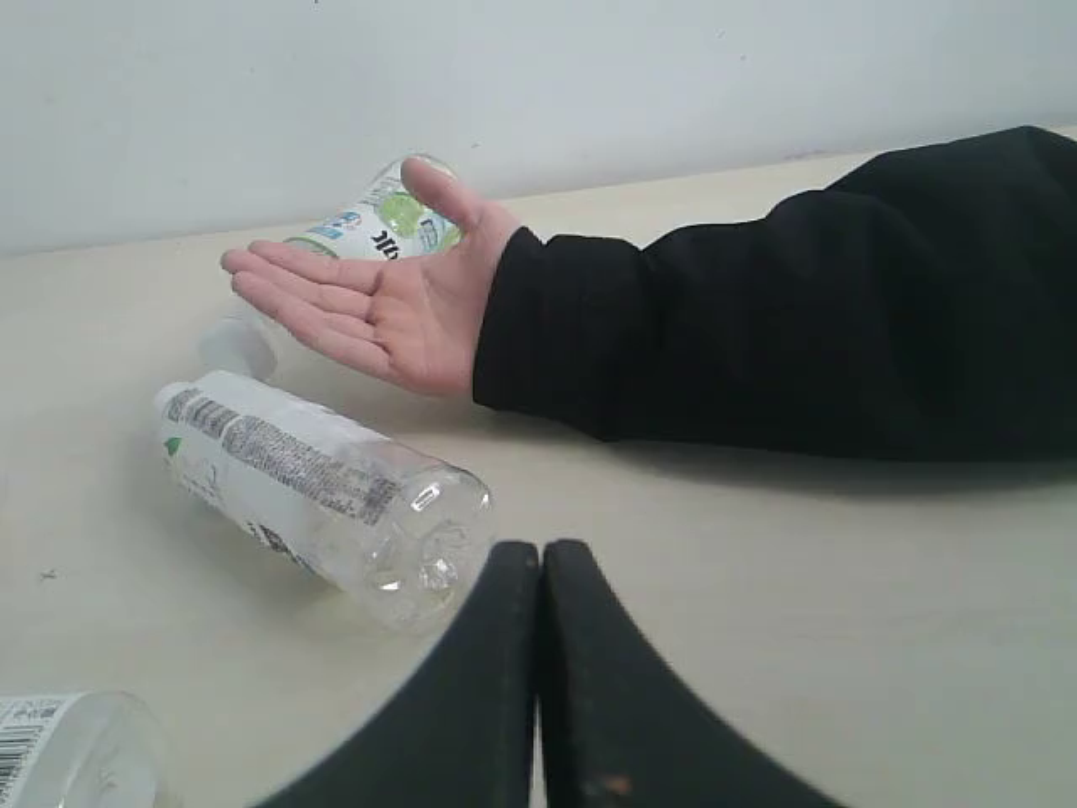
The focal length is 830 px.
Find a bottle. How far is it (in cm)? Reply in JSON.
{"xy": [379, 517], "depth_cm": 29.4}
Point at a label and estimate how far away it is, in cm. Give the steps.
Position in the image: (281, 463)
Edge pixels: (241, 526), (306, 402)
Span in pixels = sqrt((306 - 241)**2 + (526 - 402)**2) = 140 px
Actual span ~ 5.8 cm
Depth = focal length * actual span / span in pixels = 830 * 5.8 / 140 = 34.4 cm
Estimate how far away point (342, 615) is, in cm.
35.1
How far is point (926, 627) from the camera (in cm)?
30.3
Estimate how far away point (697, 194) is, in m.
0.619
